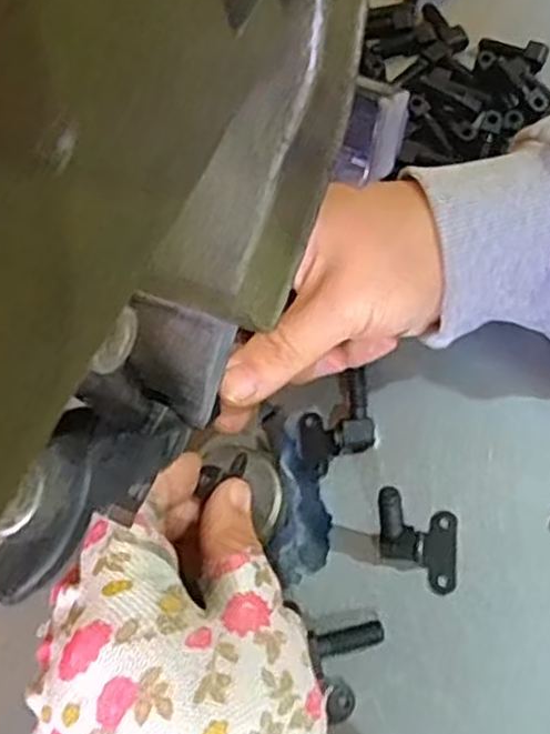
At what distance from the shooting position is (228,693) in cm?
22.6

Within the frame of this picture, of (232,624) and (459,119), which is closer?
(232,624)

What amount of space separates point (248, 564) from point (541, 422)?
0.463 ft

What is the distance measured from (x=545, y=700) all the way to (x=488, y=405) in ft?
0.35

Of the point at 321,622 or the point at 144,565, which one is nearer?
the point at 144,565

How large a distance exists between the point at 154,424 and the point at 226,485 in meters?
0.08

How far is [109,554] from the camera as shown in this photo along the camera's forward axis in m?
0.24

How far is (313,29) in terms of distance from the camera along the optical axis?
5.37 inches

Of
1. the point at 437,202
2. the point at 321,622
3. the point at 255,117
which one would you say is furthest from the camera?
the point at 321,622

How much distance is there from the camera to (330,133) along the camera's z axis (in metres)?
0.16

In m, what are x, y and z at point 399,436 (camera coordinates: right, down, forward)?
(0.053, 0.027, 0.335)

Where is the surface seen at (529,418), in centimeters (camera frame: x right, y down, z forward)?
(10.8, 2.0, 32.9)

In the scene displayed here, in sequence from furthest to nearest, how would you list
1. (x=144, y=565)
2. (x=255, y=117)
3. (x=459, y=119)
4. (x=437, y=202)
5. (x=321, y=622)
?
(x=459, y=119) → (x=321, y=622) → (x=437, y=202) → (x=144, y=565) → (x=255, y=117)

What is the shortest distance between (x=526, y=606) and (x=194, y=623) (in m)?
0.14

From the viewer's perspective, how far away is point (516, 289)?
0.29 m

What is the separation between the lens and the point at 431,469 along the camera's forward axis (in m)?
0.33

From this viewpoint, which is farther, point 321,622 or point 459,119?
point 459,119

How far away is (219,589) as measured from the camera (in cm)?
25.6

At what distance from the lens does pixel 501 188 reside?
27.5cm

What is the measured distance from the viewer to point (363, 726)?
12.03 inches

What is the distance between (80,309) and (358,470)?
0.797ft

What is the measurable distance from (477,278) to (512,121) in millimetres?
126

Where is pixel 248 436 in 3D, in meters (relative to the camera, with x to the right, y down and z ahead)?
(-0.010, 0.027, 0.343)
